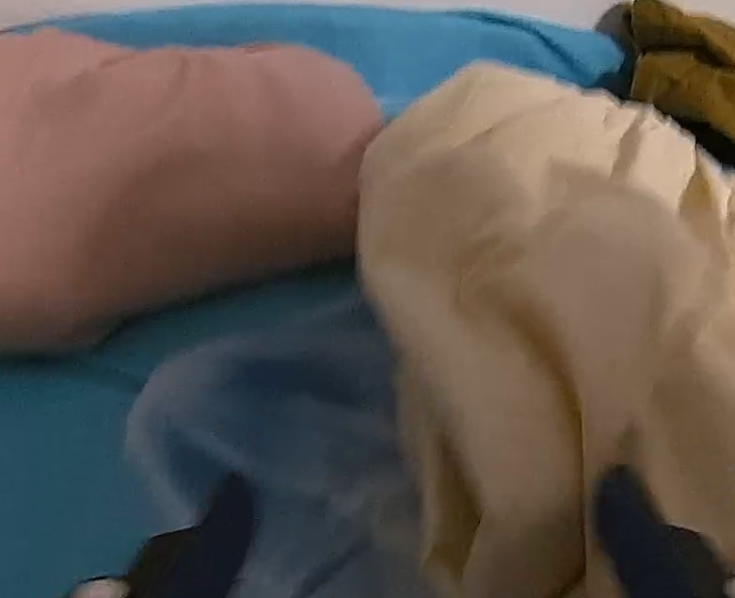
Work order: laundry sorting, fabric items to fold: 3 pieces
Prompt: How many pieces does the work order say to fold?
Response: 3 pieces

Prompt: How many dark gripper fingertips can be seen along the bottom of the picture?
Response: Two dark fingertips are visible.

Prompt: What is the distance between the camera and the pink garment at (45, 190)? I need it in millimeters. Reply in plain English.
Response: The pink garment at (45, 190) appears at a camera distance of 189 mm.

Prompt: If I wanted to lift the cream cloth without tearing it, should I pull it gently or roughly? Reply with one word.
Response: Gently

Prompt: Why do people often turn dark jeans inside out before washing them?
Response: It helps keep the outer colour from fading.

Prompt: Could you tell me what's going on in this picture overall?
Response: Several soft cloth items in pink, cream, blue and olive-brown lie on or over a teal-blue surface. The dark tips of a gripper reach in from the bottom, close to the blue and cream cloth. The image is somewhat blurry, as if something was moving.

